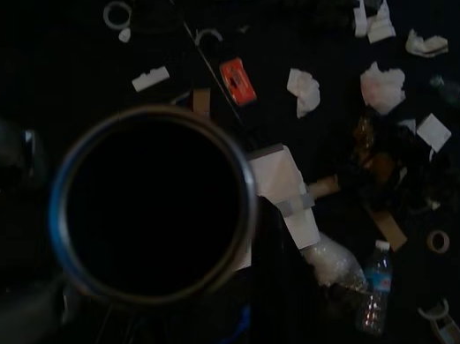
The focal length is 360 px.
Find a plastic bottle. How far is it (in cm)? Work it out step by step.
Position in the image: (371, 317)
Edges: (369, 331), (384, 242)
Apparent span = sqrt((384 - 369)**2 + (331 - 242)**2) = 90 px
True span ~ 15.2 cm
Depth = focal length * true span / apparent span = 360 * 15.2 / 90 = 60.8 cm
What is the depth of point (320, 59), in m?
0.68
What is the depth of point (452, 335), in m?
0.62
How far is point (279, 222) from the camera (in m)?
0.09
